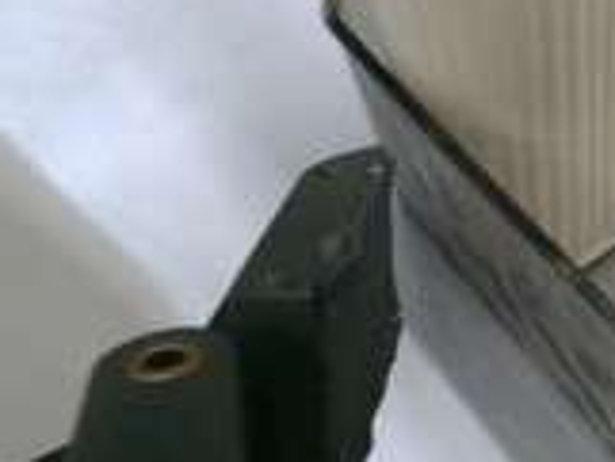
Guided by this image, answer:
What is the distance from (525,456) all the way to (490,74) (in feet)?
0.318

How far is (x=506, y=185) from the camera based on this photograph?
165 mm

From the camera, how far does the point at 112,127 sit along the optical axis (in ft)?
0.904

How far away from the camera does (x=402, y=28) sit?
14.0cm

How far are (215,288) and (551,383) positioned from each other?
3.68 inches

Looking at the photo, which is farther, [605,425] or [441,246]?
[441,246]

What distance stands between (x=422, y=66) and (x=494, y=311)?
0.080 meters

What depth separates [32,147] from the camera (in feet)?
0.918

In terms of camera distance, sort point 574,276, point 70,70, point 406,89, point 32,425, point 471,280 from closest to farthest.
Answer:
point 574,276 → point 406,89 → point 32,425 → point 471,280 → point 70,70

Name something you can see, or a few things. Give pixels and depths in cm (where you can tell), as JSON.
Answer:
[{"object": "grey metal tray", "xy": [498, 261]}, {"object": "cream ribbed pump bottle", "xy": [593, 51], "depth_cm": 13.8}]

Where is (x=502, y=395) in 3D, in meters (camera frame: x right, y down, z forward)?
(0.047, 0.040, 0.199)

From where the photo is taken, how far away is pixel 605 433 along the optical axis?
0.581 ft

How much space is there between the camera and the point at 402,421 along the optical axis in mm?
203

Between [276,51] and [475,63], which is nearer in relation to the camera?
[475,63]

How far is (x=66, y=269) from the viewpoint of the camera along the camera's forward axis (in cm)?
17.0

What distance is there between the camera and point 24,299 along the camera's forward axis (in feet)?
0.529

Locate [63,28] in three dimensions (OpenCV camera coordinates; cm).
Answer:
(-8.1, -7.0, 30.4)

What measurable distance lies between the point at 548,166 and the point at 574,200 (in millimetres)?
18
